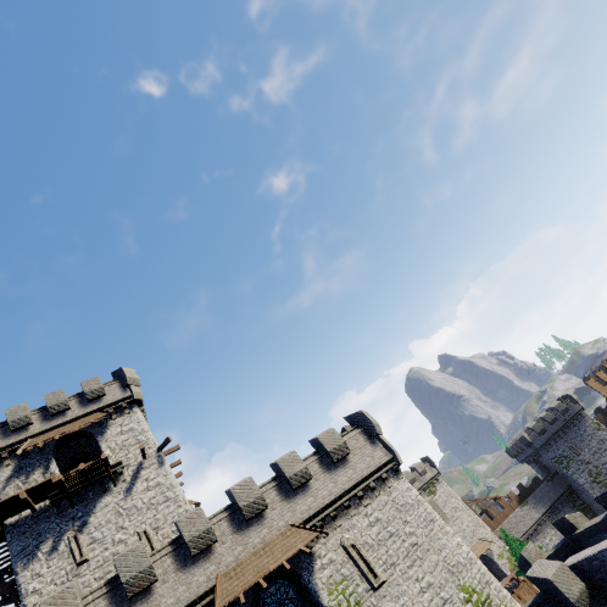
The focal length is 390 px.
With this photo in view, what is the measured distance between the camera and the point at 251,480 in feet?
66.0

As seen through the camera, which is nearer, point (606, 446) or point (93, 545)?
point (93, 545)

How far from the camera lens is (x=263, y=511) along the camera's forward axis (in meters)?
19.5

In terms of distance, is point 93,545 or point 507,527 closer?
point 93,545

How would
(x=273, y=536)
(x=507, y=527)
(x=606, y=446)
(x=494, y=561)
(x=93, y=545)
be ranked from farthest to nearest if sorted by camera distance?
(x=606, y=446) → (x=507, y=527) → (x=494, y=561) → (x=93, y=545) → (x=273, y=536)

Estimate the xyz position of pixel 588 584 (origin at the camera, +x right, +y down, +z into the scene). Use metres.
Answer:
(13.99, 13.99, 18.82)

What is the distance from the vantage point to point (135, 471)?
83.3 feet

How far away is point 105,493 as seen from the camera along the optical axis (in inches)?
942

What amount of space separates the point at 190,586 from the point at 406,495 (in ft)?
41.1

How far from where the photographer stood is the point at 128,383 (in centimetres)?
2976

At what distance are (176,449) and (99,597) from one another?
42.1ft

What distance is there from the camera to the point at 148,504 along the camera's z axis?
23.9 meters

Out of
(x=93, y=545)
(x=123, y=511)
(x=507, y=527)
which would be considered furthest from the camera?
(x=507, y=527)

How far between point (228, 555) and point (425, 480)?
47.5 metres

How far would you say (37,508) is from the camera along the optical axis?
22.5 meters

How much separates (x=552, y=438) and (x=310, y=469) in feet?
186

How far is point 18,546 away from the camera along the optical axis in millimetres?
20786

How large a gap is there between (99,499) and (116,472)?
6.19ft

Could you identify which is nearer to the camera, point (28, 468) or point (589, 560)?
point (589, 560)

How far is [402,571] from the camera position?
1885 cm

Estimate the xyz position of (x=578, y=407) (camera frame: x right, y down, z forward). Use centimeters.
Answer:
(4342, 1708, 6307)

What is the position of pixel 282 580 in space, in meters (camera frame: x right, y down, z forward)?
(-1.10, 13.91, 18.21)

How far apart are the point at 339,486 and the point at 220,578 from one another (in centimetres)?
775
